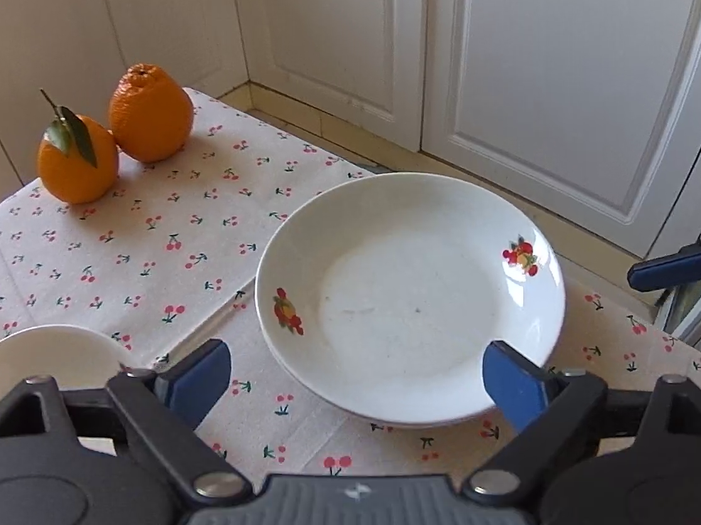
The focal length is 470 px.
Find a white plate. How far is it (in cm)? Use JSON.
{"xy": [385, 289], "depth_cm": 29.7}
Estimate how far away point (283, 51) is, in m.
1.205
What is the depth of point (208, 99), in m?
0.485
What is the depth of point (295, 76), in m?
1.238
